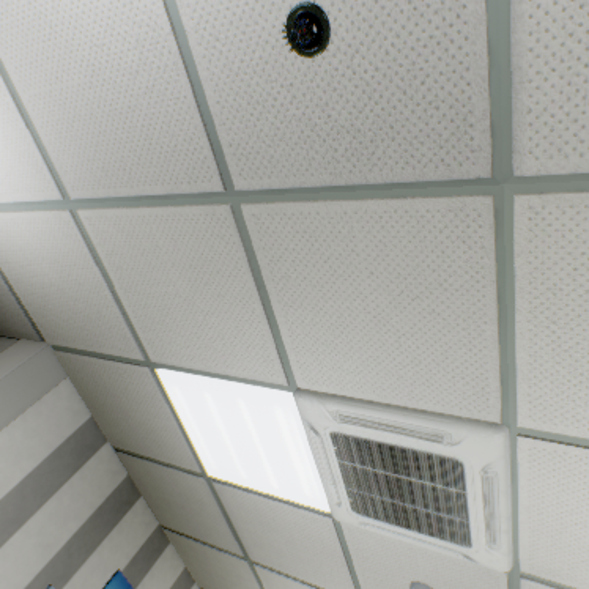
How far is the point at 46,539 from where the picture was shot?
358 centimetres

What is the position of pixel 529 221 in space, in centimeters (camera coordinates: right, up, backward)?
(70, 21, -147)

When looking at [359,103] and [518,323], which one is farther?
[518,323]

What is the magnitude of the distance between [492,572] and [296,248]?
1969 mm

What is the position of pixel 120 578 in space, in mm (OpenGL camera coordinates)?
(-1422, -2339, -4116)

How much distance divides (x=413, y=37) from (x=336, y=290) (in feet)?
3.04

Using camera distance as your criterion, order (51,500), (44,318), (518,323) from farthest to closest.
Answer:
(51,500)
(44,318)
(518,323)

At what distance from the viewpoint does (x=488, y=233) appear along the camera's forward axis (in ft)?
5.09

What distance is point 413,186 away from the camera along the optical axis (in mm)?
1610

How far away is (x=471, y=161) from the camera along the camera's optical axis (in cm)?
146

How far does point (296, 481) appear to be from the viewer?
9.59ft

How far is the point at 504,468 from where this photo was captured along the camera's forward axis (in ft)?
6.62

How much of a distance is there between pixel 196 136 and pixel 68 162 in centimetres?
79

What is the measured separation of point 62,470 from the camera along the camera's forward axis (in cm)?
366

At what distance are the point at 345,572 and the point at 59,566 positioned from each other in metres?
2.10

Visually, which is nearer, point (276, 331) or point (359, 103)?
point (359, 103)

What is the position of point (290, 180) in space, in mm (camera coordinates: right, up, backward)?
(-11, 403, -1812)

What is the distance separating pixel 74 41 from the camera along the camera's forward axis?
1.96 m

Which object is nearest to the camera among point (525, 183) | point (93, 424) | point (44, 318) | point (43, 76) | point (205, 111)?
point (525, 183)

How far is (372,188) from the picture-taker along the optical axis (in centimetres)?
168

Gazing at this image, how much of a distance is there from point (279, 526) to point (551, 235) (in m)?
2.72

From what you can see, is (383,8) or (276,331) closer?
(383,8)

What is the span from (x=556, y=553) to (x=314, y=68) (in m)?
2.26
